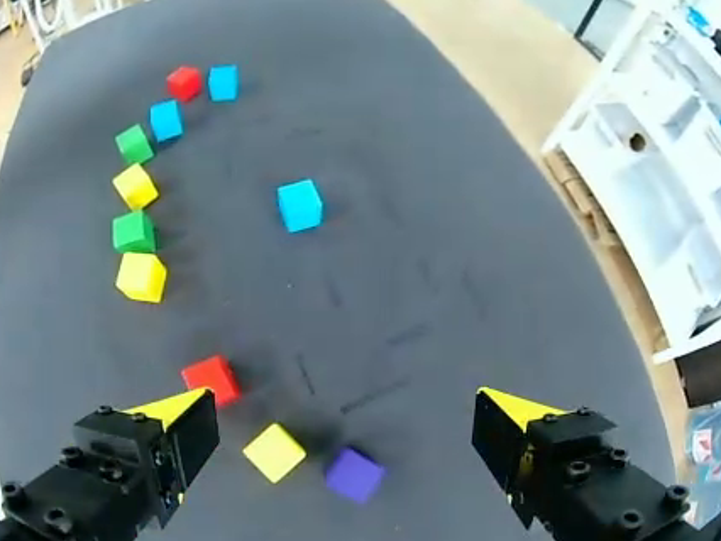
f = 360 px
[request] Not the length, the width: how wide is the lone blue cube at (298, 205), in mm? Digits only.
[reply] 33
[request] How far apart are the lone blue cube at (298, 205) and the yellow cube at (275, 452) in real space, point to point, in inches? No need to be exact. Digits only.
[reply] 7
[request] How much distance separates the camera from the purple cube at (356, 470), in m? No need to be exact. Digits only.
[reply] 0.21
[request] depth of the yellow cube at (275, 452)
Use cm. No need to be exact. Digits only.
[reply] 21
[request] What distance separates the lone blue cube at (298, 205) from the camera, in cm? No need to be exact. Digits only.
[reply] 29
